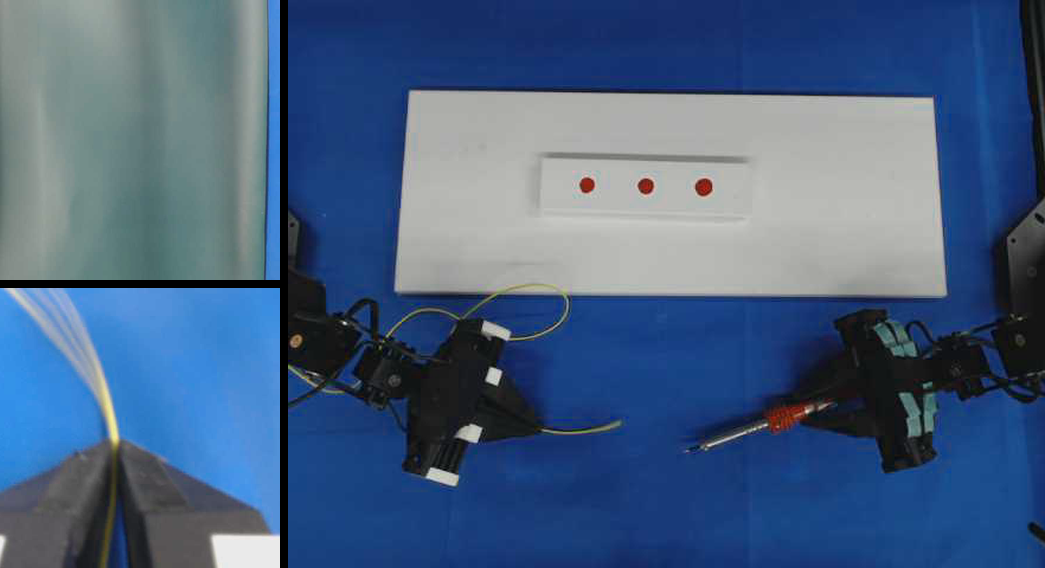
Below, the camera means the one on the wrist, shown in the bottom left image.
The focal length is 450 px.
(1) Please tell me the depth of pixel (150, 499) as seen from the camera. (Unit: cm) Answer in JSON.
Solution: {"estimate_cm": 8.9}
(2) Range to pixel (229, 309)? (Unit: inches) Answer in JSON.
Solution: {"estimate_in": 6.3}
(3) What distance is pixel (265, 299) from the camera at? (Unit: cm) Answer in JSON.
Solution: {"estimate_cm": 16.5}
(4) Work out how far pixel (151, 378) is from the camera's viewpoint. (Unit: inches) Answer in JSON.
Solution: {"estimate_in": 5.8}
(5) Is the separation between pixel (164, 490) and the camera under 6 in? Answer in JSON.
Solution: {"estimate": true}
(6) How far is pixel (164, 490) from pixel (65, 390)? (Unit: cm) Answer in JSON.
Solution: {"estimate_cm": 6.0}
